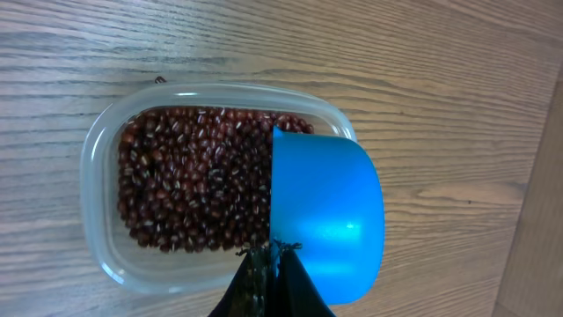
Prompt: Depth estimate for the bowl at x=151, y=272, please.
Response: 6.3 inches

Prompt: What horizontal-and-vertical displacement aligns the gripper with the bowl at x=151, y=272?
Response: left by 2.8 inches, down by 2.2 inches

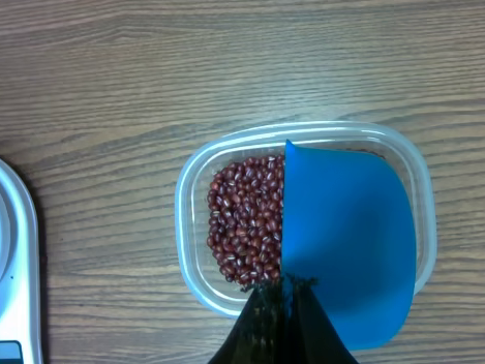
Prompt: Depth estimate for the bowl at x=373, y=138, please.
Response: 8.3 inches

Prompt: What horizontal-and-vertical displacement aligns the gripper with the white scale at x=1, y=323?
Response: left by 9.2 inches, down by 5.7 inches

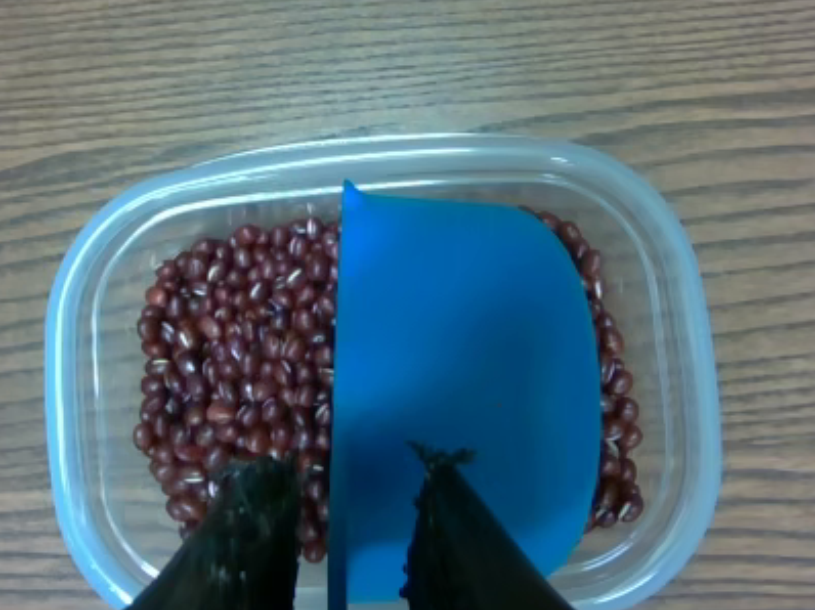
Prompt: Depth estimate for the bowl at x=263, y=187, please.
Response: 6.5 inches

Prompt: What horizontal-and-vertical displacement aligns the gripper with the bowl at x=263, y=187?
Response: left by 1.0 inches, up by 0.6 inches

